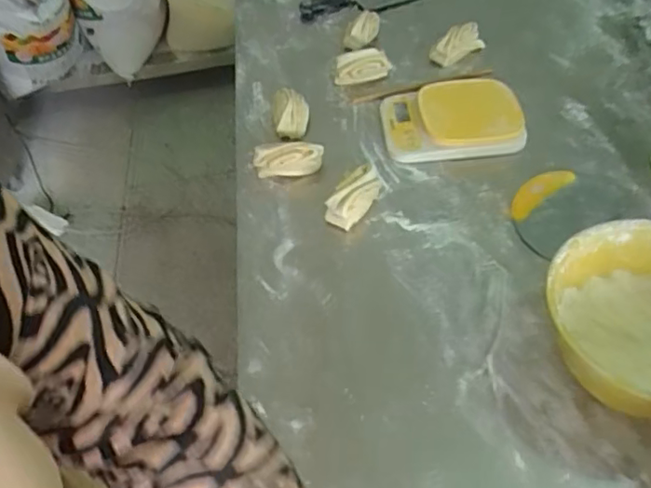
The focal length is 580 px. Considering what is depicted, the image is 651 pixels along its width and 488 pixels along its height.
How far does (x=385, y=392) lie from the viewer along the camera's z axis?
59.7 centimetres

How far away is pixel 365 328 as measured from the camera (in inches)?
25.82

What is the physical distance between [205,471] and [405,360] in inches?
13.34

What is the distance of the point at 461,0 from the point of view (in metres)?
1.10

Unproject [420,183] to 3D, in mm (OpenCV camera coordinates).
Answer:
(130, -84, 801)

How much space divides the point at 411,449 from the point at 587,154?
501 millimetres

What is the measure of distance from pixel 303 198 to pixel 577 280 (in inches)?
14.67

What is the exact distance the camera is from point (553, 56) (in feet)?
3.26

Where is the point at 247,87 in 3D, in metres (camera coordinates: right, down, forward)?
(-0.128, -0.258, 0.960)

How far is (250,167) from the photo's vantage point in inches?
33.71

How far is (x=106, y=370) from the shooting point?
0.902 feet

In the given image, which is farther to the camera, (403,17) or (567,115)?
(403,17)

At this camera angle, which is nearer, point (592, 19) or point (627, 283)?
point (627, 283)

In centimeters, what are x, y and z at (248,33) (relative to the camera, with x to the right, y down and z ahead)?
(-14.4, -39.4, 109.1)

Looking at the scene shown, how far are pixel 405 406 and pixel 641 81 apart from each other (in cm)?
67.9

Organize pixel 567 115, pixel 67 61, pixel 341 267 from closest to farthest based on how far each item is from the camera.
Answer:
pixel 341 267 → pixel 567 115 → pixel 67 61

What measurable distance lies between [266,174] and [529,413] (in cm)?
46.4

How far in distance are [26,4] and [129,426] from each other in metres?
1.98

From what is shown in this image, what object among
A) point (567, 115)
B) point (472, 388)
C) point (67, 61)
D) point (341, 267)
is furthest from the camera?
point (67, 61)

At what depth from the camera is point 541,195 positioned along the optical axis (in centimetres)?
76.0

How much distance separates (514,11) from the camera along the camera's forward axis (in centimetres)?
109.3

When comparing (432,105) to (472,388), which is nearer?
(472,388)

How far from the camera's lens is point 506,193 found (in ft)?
2.54
